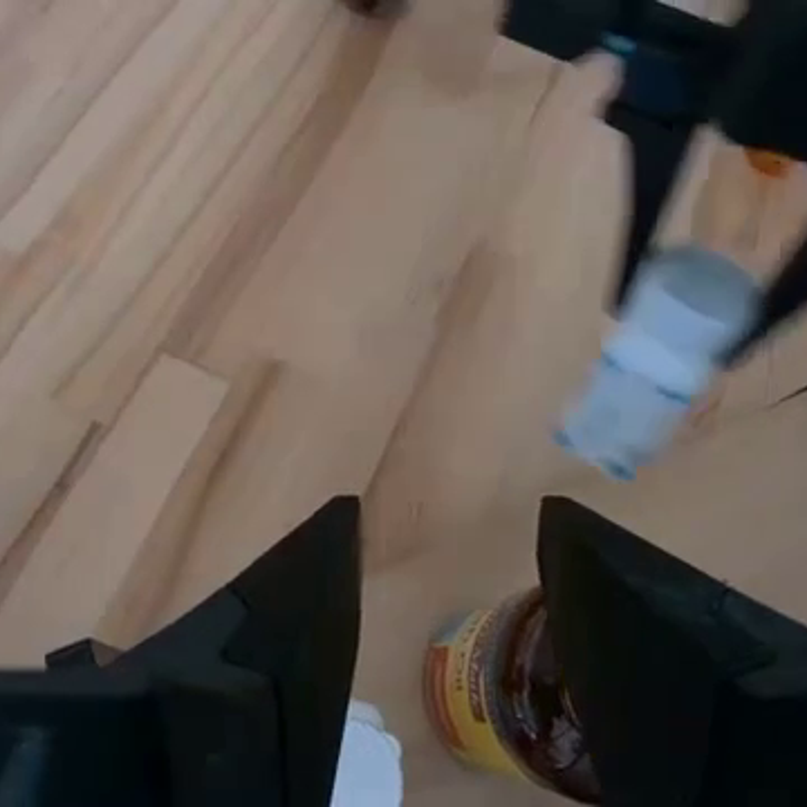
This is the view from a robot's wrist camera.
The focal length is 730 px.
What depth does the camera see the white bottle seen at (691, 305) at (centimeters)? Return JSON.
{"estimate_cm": 23.7}
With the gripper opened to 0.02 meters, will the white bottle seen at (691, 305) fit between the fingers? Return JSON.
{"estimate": false}
